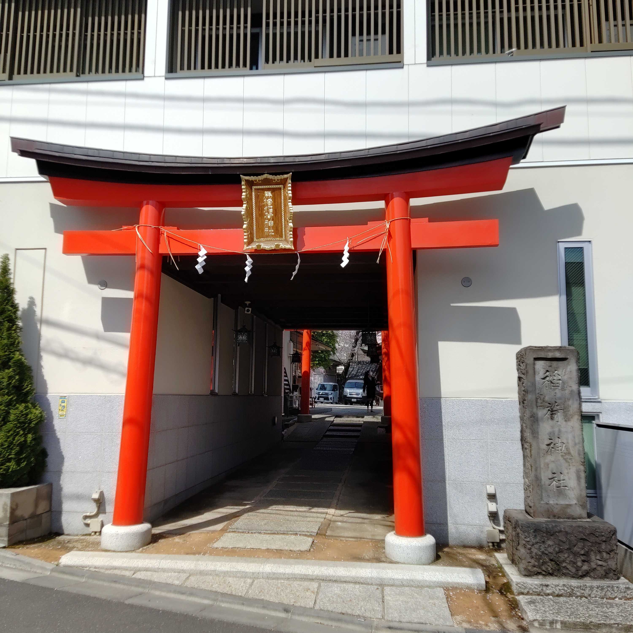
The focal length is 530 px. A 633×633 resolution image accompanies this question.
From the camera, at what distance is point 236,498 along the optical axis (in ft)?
28.6

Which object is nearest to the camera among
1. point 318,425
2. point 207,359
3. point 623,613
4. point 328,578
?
point 623,613

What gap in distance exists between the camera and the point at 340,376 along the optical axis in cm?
3944

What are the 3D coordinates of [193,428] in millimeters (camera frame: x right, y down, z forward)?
(-2020, 1836, 8766)

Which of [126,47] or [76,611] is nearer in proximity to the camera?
[76,611]

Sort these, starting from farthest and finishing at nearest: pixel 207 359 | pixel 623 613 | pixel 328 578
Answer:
pixel 207 359
pixel 328 578
pixel 623 613

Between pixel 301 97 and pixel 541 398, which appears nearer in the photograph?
pixel 541 398

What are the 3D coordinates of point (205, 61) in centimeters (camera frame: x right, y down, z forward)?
(-170, -388, 811)

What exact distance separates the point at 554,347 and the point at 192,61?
21.6ft

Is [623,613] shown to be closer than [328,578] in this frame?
Yes

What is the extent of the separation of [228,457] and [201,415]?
2.08 m

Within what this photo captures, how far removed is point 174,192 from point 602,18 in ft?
20.7

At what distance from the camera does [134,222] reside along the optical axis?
763cm

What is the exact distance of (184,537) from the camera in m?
6.66

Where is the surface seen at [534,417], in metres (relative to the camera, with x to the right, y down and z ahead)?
(2.26, 1.04, 5.51)

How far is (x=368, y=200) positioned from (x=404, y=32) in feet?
9.37

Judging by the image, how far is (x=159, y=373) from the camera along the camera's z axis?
754 centimetres

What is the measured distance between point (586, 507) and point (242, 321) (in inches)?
302

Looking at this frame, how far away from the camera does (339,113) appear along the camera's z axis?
7527mm

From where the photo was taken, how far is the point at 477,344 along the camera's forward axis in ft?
21.9

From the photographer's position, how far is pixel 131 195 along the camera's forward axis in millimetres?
6793

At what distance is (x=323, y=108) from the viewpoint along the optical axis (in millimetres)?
7559

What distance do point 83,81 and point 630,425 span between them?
8.78 metres
